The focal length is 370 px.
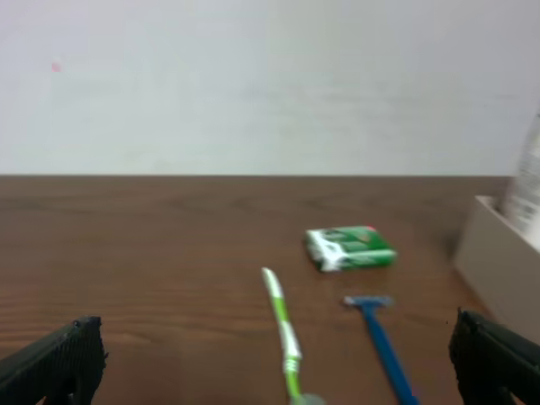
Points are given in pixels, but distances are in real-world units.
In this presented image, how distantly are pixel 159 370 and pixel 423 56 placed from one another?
22.42 inches

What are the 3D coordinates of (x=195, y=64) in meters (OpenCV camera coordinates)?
(-0.109, -0.201, 0.531)

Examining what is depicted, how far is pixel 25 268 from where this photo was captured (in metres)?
0.378

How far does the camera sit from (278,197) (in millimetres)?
567

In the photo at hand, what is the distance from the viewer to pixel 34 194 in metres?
0.522

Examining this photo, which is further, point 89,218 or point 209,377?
point 89,218

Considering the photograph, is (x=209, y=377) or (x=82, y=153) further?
(x=82, y=153)

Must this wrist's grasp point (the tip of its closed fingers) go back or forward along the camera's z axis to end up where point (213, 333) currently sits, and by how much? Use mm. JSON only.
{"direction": "forward", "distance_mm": 226}

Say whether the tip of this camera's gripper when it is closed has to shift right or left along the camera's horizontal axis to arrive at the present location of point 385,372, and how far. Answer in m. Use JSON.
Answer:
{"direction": "right", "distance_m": 0.095}

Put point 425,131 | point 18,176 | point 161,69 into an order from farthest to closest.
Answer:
point 425,131 → point 18,176 → point 161,69

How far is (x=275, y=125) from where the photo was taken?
0.595 m

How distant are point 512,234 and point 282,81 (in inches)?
14.70

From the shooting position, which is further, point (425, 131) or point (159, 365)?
point (425, 131)

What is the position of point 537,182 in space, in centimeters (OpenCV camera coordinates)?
(24.4, -1.8, 33.0)

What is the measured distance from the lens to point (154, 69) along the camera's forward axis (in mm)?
526

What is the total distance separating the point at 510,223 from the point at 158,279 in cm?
35.6

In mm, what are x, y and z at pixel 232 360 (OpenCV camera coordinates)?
(-31, 130, 298)

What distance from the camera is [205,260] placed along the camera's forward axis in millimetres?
414

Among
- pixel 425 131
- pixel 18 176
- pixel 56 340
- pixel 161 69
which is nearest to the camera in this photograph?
pixel 56 340

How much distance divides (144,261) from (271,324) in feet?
0.536

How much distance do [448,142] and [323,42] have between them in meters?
0.300

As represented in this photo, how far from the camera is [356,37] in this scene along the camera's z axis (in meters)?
0.546

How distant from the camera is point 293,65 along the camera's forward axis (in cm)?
55.3

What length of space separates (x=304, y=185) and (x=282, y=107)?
131 millimetres

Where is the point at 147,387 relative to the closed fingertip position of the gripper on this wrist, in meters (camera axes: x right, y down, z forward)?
(-0.090, 0.104, 0.176)

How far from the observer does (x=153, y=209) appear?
0.507 meters

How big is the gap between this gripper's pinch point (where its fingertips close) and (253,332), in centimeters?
24.5
